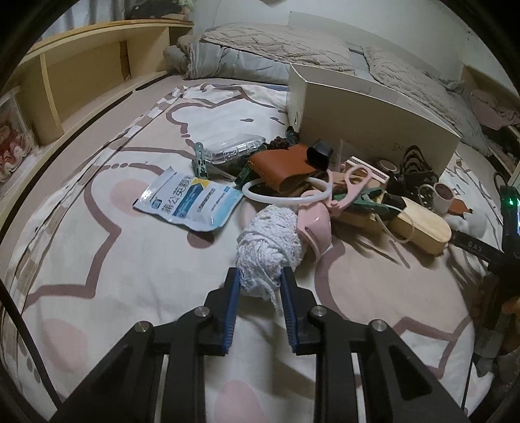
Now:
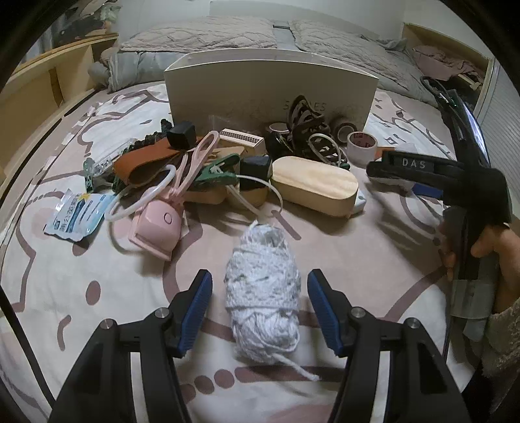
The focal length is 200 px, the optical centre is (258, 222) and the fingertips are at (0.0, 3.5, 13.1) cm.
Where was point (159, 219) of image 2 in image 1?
[326, 223]
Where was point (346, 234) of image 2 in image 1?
[434, 269]
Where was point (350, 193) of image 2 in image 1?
[447, 239]
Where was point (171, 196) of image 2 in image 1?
[334, 207]
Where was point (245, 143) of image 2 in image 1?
[377, 177]
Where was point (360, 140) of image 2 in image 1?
[440, 190]
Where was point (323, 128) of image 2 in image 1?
[430, 180]
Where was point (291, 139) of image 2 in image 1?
[403, 181]
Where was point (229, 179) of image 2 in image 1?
[382, 211]
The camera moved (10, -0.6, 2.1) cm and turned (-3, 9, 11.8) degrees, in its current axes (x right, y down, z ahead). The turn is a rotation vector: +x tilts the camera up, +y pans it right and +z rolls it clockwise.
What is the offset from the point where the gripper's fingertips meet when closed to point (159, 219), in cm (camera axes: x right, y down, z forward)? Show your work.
In image 1: (326, 223)
Lens distortion: too large to triangulate
Depth ≈ 13.0 cm
Right of the camera ≈ -7.0 cm
Down from the camera ≈ -0.2 cm
Offset = (right, down, depth) - fingertips = (-7.0, -0.2, 13.0) - (0.0, 3.5, 13.1) = (-7.0, -3.7, -0.1) cm
Would closing now pinch that exact spot? no
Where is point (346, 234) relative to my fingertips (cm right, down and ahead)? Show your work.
In image 1: (434, 269)
Lens distortion: too large to triangulate
Depth ≈ 16.5 cm
Right of the camera ≈ 7.9 cm
Down from the camera ≈ 1.0 cm
Offset = (right, down, depth) - fingertips = (7.9, 1.0, 16.5) - (0.0, 3.5, 13.1) = (7.9, -2.5, 3.4) cm
Would closing now pinch that exact spot? no
